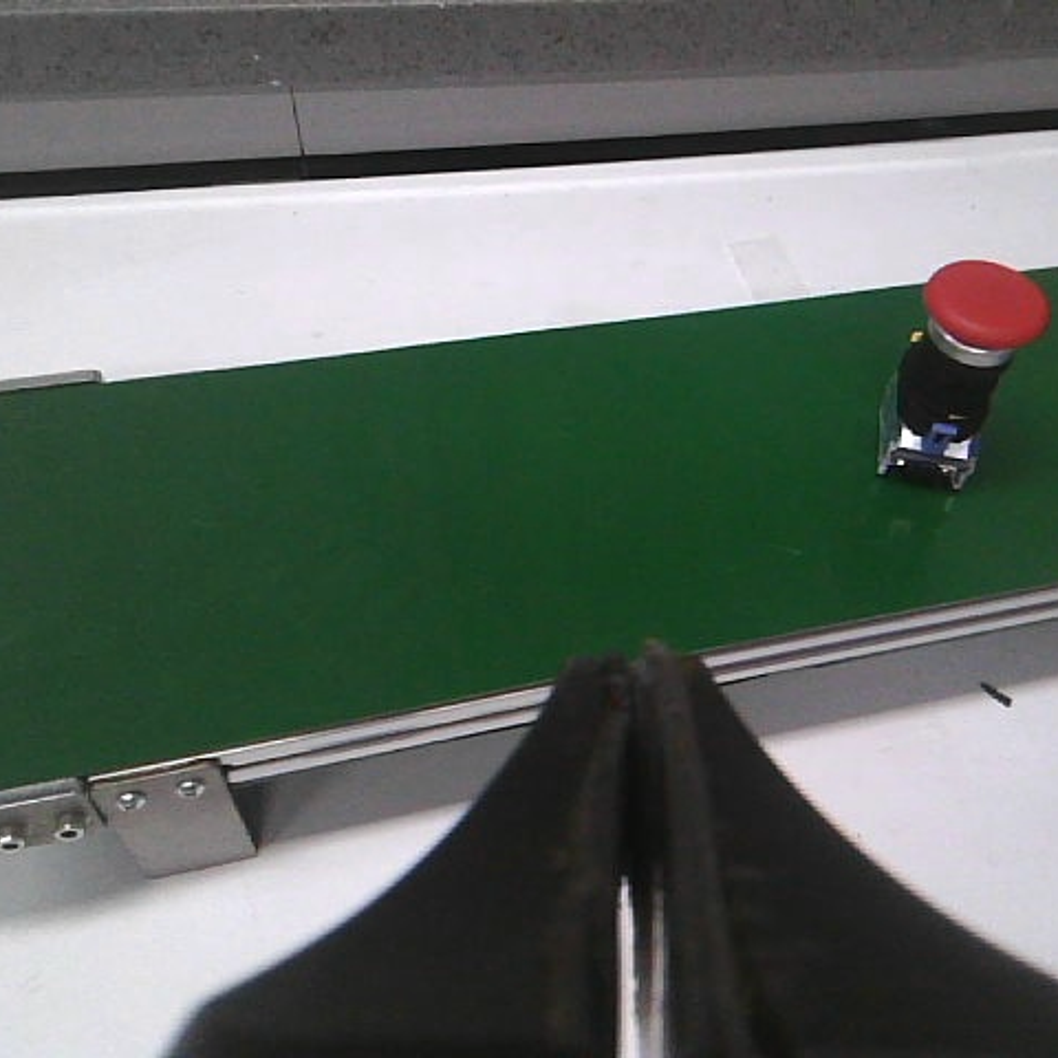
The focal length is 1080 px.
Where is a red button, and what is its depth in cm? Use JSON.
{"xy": [984, 303], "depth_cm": 32.3}
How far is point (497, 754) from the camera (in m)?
0.380
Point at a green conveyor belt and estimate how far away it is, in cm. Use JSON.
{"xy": [195, 563], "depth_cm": 33.6}
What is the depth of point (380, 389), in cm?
38.9
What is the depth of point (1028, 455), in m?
0.393
